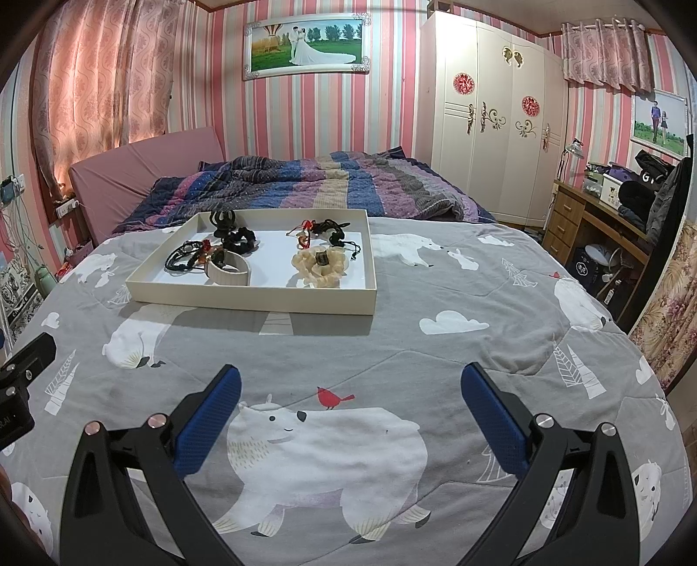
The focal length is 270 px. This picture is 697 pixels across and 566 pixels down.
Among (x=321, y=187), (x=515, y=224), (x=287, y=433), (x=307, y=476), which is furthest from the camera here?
(x=515, y=224)

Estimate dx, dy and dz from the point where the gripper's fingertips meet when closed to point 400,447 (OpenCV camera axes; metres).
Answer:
(0.037, 0.082, 0.040)

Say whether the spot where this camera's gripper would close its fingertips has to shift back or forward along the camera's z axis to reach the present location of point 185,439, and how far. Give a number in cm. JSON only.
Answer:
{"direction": "back", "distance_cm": 7.8}

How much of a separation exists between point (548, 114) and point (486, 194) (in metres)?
1.230

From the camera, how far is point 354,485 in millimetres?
145

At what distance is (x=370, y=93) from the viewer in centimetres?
229.1

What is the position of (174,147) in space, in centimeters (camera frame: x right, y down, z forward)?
(-151.5, -120.7, 173.9)

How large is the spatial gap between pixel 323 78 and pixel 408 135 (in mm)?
1129

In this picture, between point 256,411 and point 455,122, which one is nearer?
point 256,411

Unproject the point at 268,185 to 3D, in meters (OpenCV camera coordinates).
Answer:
(-0.508, -0.635, 1.556)

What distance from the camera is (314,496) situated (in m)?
0.137

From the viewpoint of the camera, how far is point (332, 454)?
16.4cm

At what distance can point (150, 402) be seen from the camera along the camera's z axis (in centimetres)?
17.7

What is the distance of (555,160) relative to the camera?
2013 millimetres

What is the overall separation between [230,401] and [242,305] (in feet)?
0.700

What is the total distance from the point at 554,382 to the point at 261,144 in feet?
10.343

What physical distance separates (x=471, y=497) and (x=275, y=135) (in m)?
3.142

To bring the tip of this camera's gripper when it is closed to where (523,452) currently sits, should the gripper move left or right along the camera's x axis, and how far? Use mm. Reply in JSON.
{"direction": "right", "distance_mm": 45}

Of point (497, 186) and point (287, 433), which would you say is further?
point (497, 186)

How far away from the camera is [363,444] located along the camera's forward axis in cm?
17.2

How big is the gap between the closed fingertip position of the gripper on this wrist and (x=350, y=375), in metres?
0.104

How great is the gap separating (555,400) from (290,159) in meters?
3.075

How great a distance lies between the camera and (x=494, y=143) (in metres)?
2.029

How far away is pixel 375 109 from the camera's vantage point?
2.399 metres

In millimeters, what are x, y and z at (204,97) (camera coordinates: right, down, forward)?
(-1625, -2111, 2123)

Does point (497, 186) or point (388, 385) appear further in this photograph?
point (497, 186)

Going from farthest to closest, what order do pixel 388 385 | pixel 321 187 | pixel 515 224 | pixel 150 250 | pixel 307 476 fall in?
pixel 515 224, pixel 321 187, pixel 150 250, pixel 388 385, pixel 307 476
